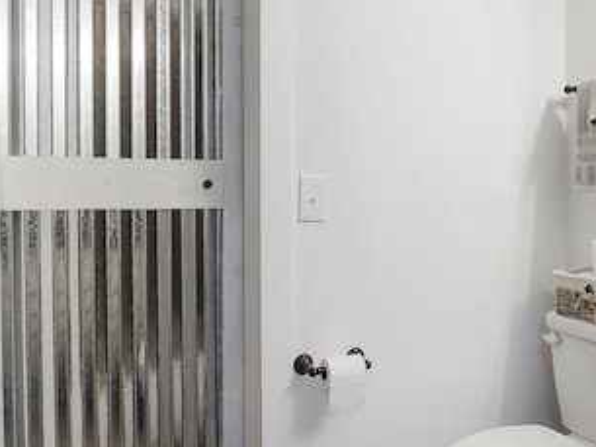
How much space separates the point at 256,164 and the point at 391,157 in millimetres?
417

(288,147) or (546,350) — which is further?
(546,350)

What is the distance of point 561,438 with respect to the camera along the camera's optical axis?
1693 mm

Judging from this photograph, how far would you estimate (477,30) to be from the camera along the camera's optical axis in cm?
189

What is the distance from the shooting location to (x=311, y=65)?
1705mm

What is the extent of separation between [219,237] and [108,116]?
439mm

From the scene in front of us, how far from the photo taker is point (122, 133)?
167 centimetres

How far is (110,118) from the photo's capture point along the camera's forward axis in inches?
65.1

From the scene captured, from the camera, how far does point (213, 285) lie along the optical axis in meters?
1.80

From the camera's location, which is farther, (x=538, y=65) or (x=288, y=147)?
(x=538, y=65)

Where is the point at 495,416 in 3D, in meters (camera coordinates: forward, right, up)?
(2.03, 0.65, -0.62)

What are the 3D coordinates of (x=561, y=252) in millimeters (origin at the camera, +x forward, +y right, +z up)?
(2081, 914, -100)

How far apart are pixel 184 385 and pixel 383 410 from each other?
58cm

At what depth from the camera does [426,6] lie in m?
1.81

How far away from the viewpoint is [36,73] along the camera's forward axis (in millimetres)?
1585

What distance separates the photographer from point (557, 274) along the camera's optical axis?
1.85 meters

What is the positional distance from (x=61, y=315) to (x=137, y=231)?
0.27 m

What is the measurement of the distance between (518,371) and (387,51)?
44.6 inches

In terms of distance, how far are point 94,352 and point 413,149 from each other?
1.03 meters

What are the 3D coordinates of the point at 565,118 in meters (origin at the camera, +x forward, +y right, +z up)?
(2.04, 0.93, 0.36)
